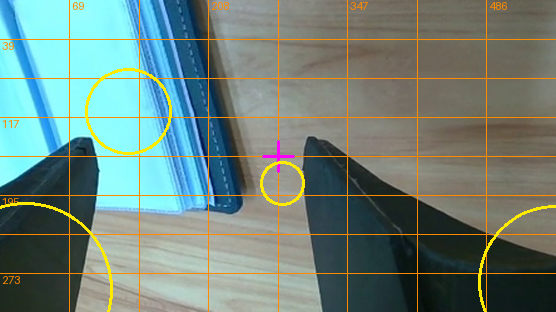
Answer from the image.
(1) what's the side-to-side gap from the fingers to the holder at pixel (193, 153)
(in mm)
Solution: right: 4
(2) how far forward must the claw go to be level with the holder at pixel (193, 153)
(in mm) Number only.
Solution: 23
